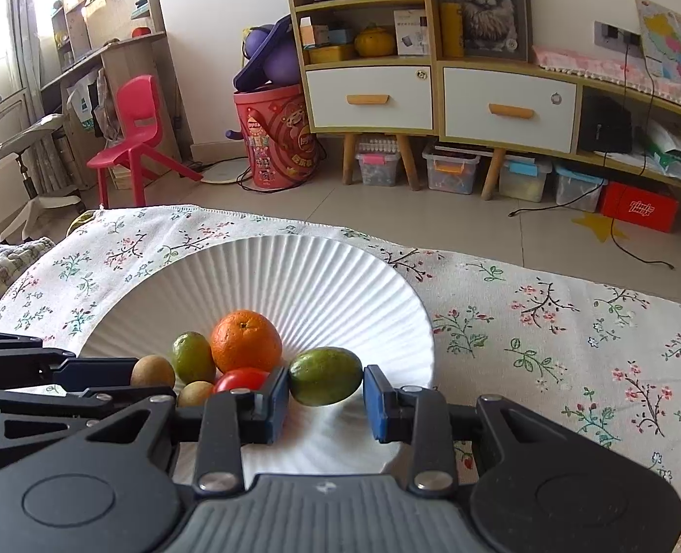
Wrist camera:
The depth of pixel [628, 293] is 24.3 centimetres.
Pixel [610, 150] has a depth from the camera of 77.9 centimetres.
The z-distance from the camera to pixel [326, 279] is 24.1 centimetres.
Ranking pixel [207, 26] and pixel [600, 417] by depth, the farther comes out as pixel [207, 26].
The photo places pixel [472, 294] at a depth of 26.5 centimetres.
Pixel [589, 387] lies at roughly 18.5 centimetres from the camera.
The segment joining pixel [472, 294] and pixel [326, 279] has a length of 11.3 centimetres.
